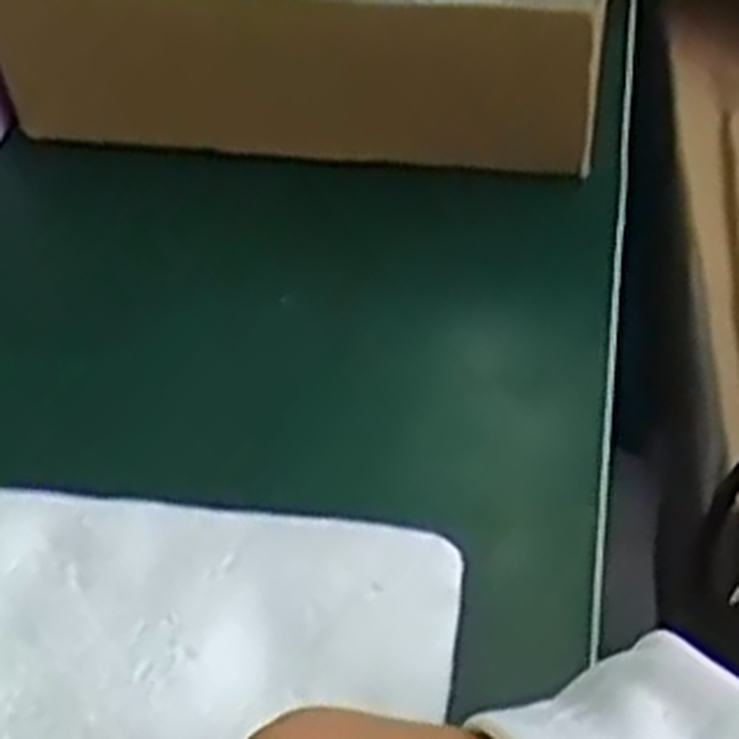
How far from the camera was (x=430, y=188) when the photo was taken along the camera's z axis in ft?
1.47

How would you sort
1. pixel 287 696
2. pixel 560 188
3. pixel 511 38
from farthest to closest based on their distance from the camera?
pixel 560 188 > pixel 511 38 > pixel 287 696

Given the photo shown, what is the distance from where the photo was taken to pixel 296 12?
1.323ft

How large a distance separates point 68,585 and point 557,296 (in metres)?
0.17

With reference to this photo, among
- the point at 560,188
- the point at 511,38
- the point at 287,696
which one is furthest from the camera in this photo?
the point at 560,188

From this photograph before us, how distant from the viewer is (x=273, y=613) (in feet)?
1.17

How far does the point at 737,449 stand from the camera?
1.290 ft

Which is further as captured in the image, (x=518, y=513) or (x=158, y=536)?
(x=518, y=513)

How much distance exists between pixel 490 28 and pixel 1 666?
22.0 cm

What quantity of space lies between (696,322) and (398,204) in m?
0.11

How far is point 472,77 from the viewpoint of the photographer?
40.8cm

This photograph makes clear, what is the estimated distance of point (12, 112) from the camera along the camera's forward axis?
46.3 centimetres

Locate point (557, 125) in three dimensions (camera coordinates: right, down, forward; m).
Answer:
(0.059, -0.076, 0.419)

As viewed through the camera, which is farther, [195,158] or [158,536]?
[195,158]

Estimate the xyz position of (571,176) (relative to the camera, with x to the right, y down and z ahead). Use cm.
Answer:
(6.5, -6.2, 43.5)

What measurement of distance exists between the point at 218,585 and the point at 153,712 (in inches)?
1.48

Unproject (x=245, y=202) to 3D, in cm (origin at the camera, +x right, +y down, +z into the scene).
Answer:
(-4.3, -5.8, 47.4)

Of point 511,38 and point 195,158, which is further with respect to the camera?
point 195,158

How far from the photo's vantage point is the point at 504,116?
42.0cm

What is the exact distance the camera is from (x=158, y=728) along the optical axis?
0.34 m

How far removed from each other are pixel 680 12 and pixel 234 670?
29.7cm

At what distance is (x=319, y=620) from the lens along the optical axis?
354 mm
